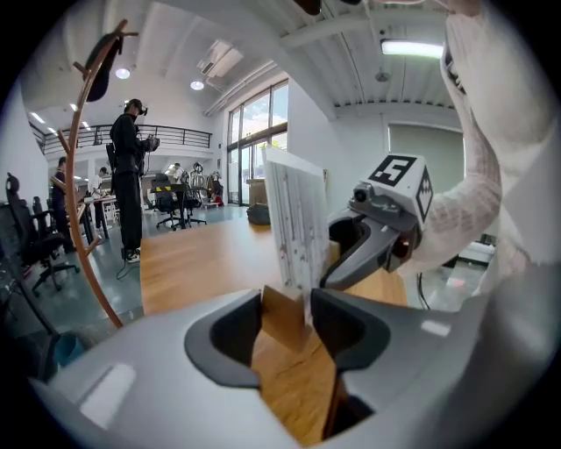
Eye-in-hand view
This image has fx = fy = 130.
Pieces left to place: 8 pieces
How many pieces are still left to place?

There are 8 pieces left to place.

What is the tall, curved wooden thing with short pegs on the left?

It looks like a wooden coat stand.

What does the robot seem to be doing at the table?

It seems to be handling a small brown block and a thin white panel with its grippers.

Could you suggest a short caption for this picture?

Robot grippers at work in a bright workshop

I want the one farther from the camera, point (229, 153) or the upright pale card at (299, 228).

point (229, 153)

